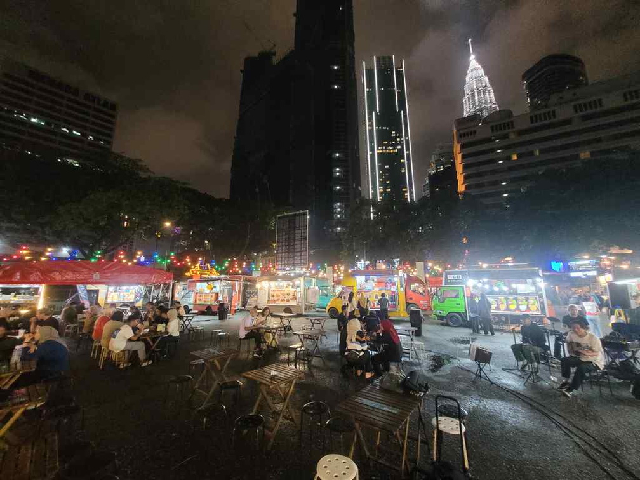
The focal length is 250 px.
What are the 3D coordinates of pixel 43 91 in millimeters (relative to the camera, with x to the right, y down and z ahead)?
(-58125, -31165, 53000)

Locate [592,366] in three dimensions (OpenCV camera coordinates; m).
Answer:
(5.79, 2.68, 5.36)

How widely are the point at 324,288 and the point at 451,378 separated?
1615 centimetres

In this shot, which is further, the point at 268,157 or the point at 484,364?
the point at 268,157

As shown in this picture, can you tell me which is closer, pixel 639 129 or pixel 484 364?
pixel 484 364

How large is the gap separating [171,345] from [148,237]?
1472 centimetres

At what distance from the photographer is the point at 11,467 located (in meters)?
2.99

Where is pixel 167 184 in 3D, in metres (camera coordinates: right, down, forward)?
(-12.37, -4.52, 20.52)

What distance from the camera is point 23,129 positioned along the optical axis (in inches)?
1884

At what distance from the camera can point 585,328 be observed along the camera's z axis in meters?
5.63

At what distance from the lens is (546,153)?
51.5 m

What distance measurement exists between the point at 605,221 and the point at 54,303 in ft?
117

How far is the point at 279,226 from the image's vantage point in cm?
2920

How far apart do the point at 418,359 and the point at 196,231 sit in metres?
26.4

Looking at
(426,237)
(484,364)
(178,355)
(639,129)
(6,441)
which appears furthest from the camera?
(639,129)

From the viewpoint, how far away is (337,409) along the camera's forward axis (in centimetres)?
295

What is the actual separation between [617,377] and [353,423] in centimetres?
648

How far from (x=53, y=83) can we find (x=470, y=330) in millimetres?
84962

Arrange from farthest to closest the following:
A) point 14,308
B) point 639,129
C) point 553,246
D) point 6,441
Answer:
point 639,129
point 553,246
point 14,308
point 6,441

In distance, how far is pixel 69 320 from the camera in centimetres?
1273

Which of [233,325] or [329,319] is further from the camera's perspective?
[329,319]

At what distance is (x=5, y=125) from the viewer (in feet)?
151

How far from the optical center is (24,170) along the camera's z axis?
16469 millimetres
